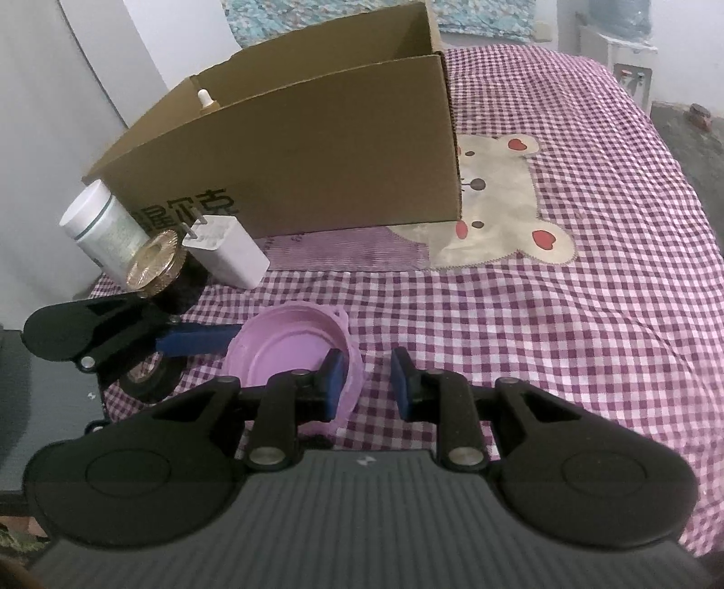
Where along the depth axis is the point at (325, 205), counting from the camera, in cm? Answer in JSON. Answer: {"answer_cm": 23}
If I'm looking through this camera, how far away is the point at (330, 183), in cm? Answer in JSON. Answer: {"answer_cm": 21}
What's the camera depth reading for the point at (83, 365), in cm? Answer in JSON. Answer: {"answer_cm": 13}
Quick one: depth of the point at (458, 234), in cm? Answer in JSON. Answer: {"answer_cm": 22}
